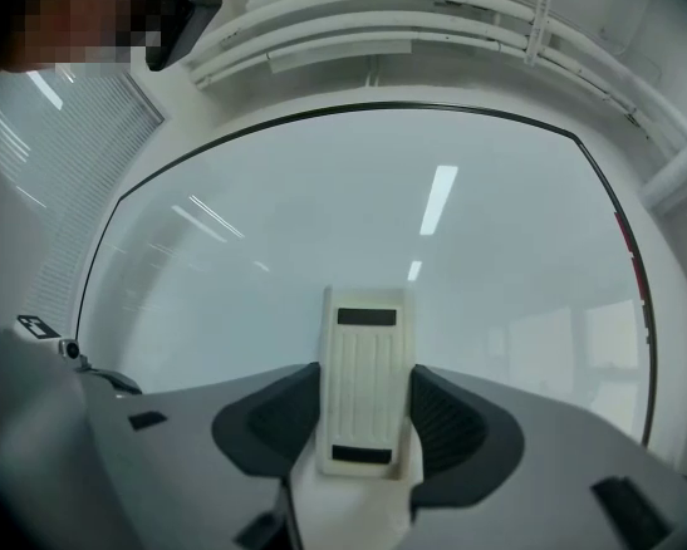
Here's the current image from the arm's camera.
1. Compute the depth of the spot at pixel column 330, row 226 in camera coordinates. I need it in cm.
16.3 centimeters
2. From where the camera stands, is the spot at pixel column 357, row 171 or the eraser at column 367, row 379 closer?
The eraser at column 367, row 379
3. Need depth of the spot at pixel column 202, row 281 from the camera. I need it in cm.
18.2 centimeters
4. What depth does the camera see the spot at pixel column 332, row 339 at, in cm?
9.8 centimeters
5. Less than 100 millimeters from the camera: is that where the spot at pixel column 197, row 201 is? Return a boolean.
False
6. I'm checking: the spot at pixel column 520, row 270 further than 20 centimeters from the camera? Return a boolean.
False
